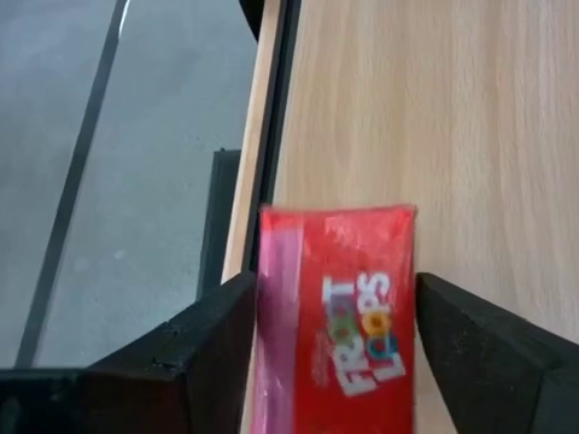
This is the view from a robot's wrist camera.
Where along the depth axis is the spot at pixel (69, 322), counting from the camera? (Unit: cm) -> 132.8
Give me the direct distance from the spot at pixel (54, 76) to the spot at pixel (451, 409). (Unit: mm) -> 2085
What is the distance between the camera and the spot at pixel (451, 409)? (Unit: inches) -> 3.3
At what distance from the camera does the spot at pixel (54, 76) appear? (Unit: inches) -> 68.7
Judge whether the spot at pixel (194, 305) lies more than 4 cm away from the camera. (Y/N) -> Y
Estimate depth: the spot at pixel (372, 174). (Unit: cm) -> 24.0
